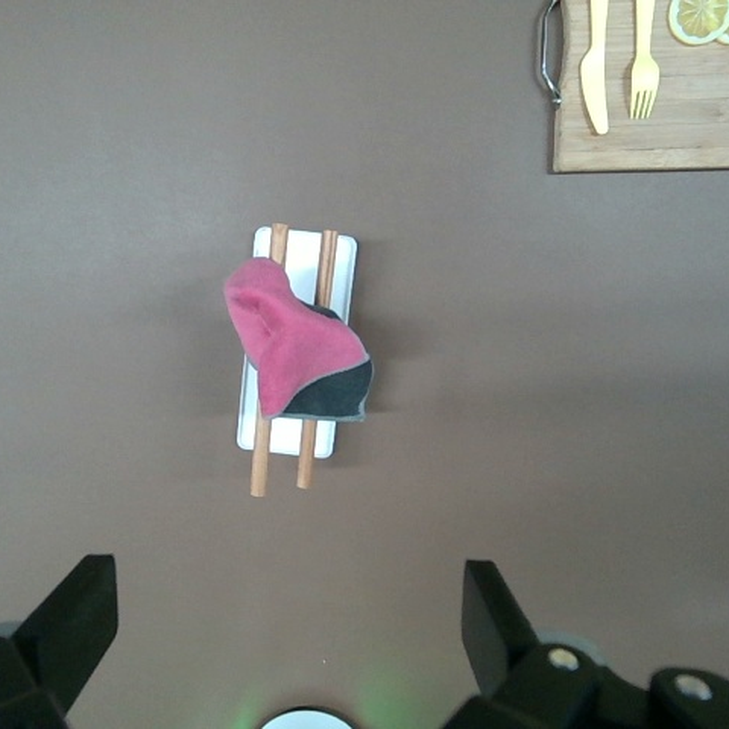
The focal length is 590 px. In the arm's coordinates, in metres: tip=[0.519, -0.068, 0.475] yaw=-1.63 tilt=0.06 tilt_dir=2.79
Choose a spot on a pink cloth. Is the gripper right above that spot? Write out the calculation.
Pink cloth: pixel (295, 345)
Going straight down, the gripper lands at: (324, 382)
Offset right in the image ≈ -0.021 m
Offset up in the image ≈ 0.037 m
Image right, in the arm's axes = (cos(yaw), sin(yaw)) = (cos(-1.63), sin(-1.63)) = (-0.059, -0.998)
Image up, in the arm's axes = (-sin(yaw), cos(yaw)) = (0.998, -0.059)
Move = offset right * image right + offset up * image up = -0.021 * (-0.059, -0.998) + 0.037 * (0.998, -0.059) = (0.038, 0.019) m
Goal = tip + move = (0.519, -0.068) + (0.038, 0.019) = (0.557, -0.049) m
Distance to move = sqrt(0.038^2 + 0.019^2) = 0.042 m
Lined up (within 0.02 m)? 0.042 >= 0.02, so no
